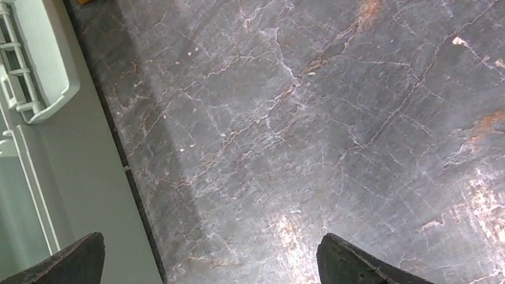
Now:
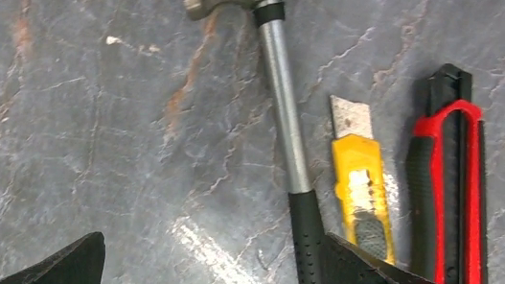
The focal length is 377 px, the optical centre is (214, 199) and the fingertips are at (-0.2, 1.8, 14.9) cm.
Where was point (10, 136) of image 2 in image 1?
[308, 89]
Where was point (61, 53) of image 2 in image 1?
[400, 36]
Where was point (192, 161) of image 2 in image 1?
[477, 178]
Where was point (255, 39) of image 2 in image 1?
out of view
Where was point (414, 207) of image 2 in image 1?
out of view
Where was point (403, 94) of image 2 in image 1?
out of view
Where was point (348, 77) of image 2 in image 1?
out of view
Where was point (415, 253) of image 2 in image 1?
out of view
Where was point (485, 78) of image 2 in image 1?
out of view
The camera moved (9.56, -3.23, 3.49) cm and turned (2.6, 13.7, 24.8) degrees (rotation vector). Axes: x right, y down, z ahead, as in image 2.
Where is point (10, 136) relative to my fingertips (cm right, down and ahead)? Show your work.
Match in image 1: (308, 89)
Lens distortion: small
Corrected for the turn = (308, 89) rotated by (-2.6, -13.7, -24.8) degrees = (169, 99)
Shift in x = 169 − 10 = 159 px
Pixels from centre = 169 − 214 = -45 px
Depth = (focal length × move right − pixels from centre × move ahead) / shift = (377 × 9.56 − (-45) × 3.49) / 159 = (3604.12 − (-157.05)) / 159 = 3761.17 / 159 = 23.7 cm
Right of the camera ≈ -13.1 cm
Down from the camera ≈ -3.9 cm
Offset = (right, down, depth) − fingertips = (-13.1, -3.9, 23.7) − (-0.2, 1.8, 14.9) = (-12.9, -5.7, 8.8) cm
If I closed now, would that point be between the fingertips? no
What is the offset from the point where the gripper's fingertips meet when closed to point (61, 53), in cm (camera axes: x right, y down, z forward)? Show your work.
Match in image 1: (400, 36)
Lens distortion: small
Corrected for the turn = (400, 36) rotated by (-2.6, -13.7, -24.8) degrees = (225, 25)
Shift in x = 225 − 61 = 164 px
Pixels from centre = 225 − 214 = 11 px
Depth = (focal length × move right − pixels from centre × move ahead) / shift = (377 × 9.56 − 11 × 3.49) / 164 = (3604.12 − 38.39) / 164 = 3565.73 / 164 = 21.7 cm
Right of the camera = (x − centre x) × depth / focal length = (61 − 214) × 21.7 / 377 = -8.8 cm
Down from the camera = (y − centre y) × depth / focal length = (53 − 199) × 21.7 / 377 = -8.4 cm
Offset = (right, down, depth) − fingertips = (-8.8, -8.4, 21.7) − (-0.2, 1.8, 14.9) = (-8.6, -10.2, 6.8) cm
If I closed now, would that point be between the fingertips? no
